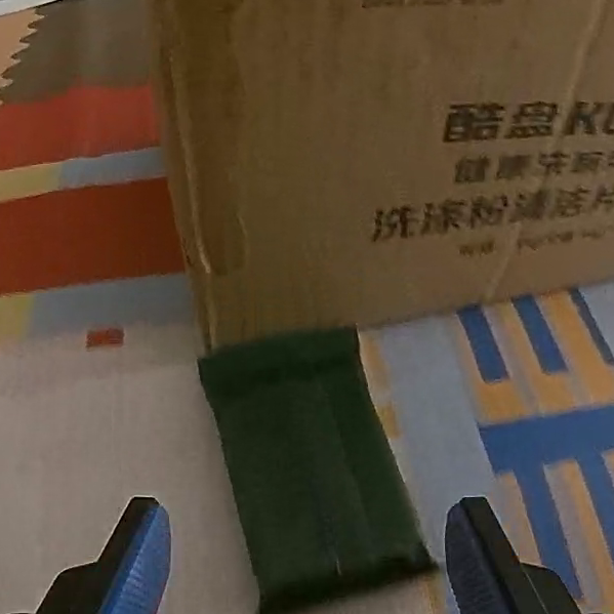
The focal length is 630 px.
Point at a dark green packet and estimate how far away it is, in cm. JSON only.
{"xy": [328, 521], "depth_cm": 16.7}
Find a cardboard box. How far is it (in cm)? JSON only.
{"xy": [454, 63], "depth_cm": 13.3}
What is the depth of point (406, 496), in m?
0.17
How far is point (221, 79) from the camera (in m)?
0.12
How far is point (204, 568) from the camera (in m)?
0.17
